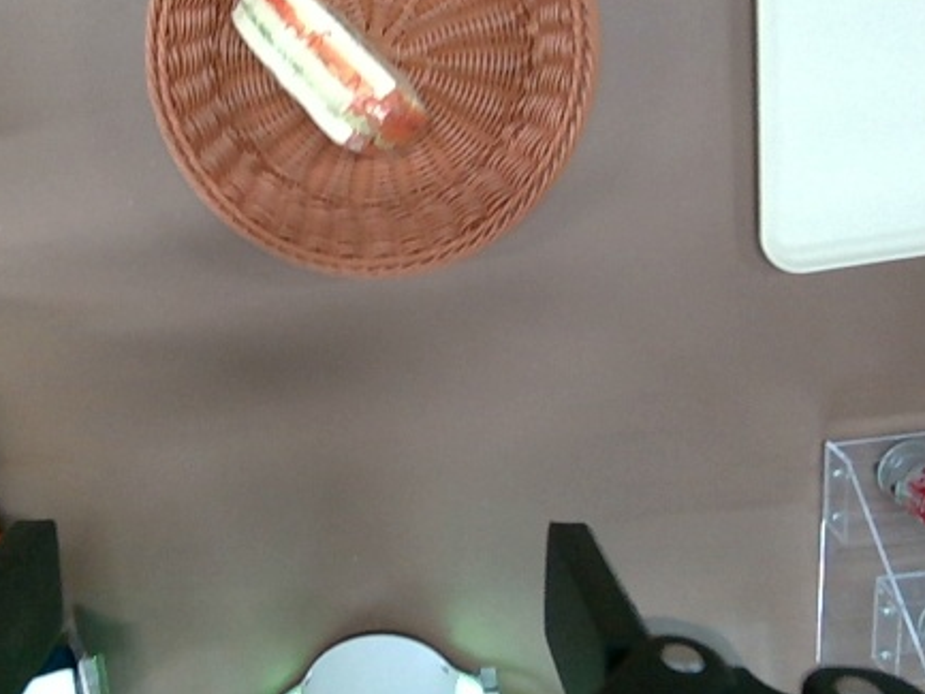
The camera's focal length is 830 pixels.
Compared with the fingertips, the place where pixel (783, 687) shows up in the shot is lower.
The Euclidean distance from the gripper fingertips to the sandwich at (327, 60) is 37.2 cm.
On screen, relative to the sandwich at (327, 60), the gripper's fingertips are lower.
